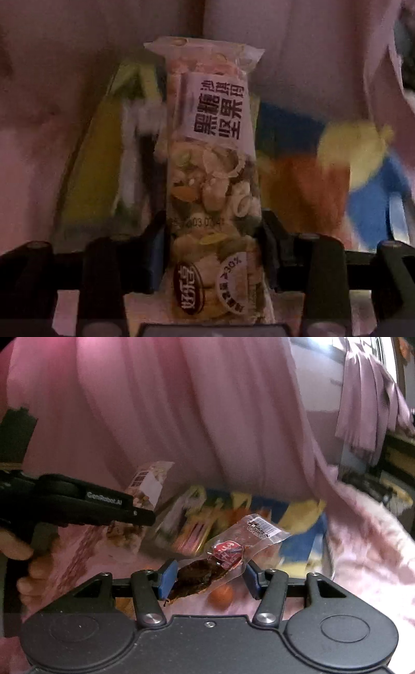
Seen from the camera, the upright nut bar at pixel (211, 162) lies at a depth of 142 mm.
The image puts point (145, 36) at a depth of 415 mm.
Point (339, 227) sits 334 mm from the camera.
